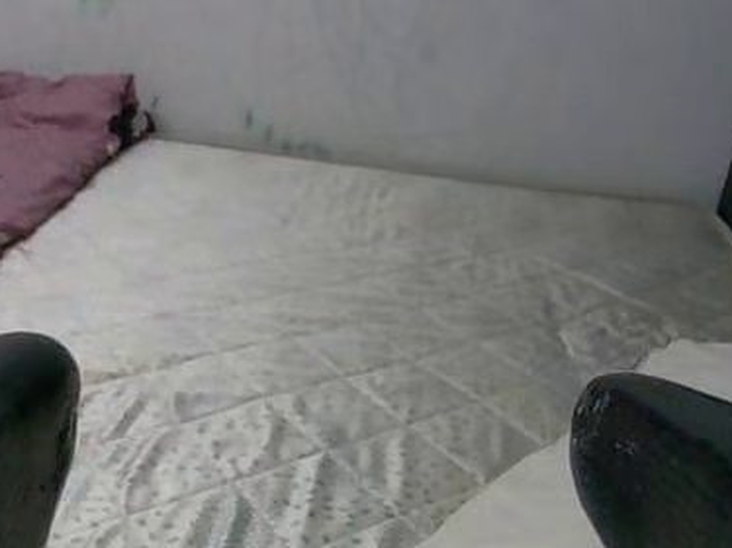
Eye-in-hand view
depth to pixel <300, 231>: 119 cm
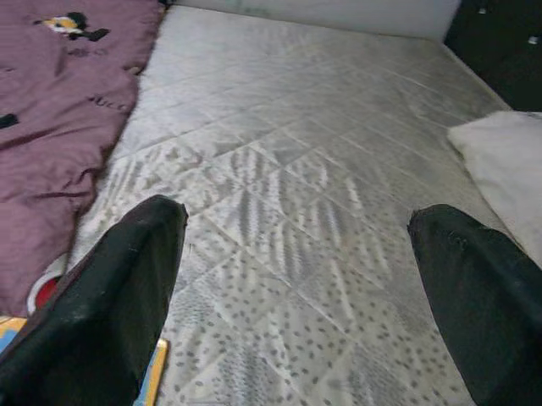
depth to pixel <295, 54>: 109 cm
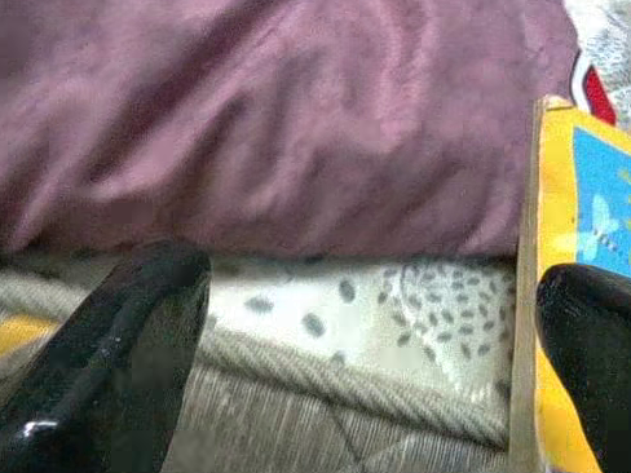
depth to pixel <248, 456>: 16 cm
